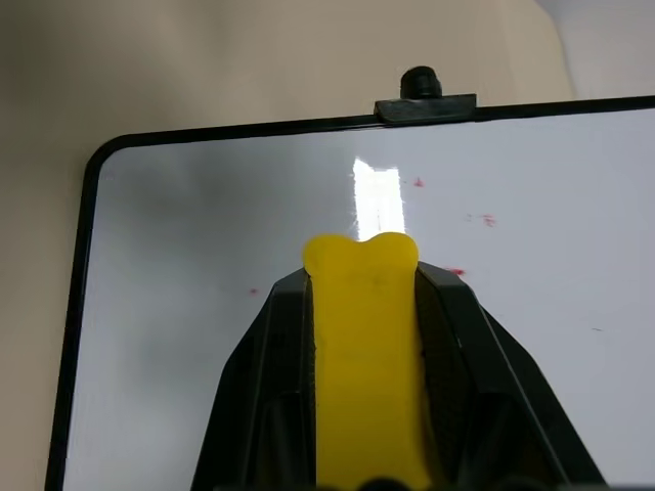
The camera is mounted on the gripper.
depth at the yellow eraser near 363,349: 85 mm
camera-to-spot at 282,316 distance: 76 mm
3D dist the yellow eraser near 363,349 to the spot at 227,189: 68 mm
